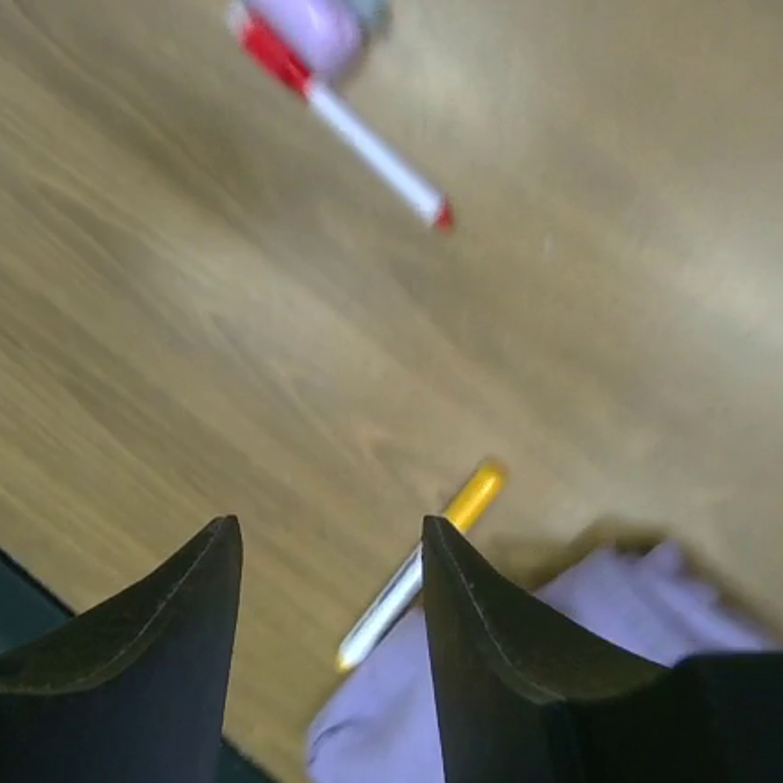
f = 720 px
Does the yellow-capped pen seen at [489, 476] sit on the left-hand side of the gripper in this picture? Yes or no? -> No.
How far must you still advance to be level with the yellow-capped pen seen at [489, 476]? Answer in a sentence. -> Along where the gripper points, the separation between its tips and the yellow-capped pen seen at [489, 476] is 97 millimeters.
